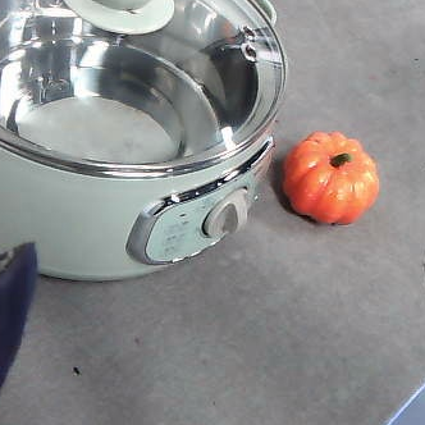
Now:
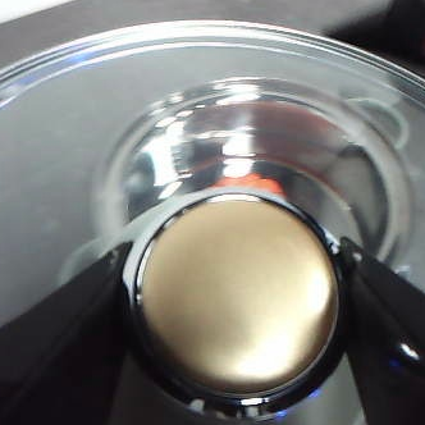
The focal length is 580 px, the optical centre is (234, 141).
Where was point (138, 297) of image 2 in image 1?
moved
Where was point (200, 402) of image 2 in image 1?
moved
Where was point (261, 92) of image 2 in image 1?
out of view
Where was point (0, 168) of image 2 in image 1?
out of view
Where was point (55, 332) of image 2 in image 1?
on the gripper
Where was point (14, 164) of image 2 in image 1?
out of view
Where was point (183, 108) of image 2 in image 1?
out of view
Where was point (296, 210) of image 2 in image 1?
moved
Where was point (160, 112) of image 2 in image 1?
out of view
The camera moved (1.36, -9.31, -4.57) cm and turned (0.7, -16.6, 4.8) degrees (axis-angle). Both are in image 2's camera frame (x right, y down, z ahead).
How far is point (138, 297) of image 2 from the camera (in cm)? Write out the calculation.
In image 1: it moved, so can't triangulate
Depth ≈ 10.8 cm
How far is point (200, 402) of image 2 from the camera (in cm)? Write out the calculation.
In image 1: it moved, so can't triangulate
Depth ≈ 9.8 cm
